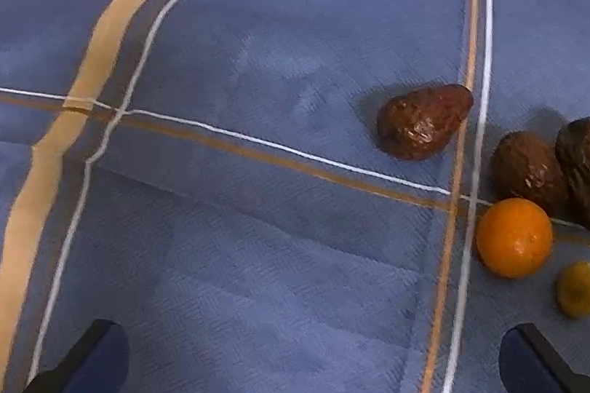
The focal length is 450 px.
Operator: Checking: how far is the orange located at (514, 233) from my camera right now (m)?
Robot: About 0.174 meters.
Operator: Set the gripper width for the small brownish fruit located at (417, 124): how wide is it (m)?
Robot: About 0.031 meters.
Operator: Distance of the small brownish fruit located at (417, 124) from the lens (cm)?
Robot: About 19.8 centimeters.
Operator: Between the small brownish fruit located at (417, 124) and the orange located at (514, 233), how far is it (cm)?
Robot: About 6.5 centimeters.
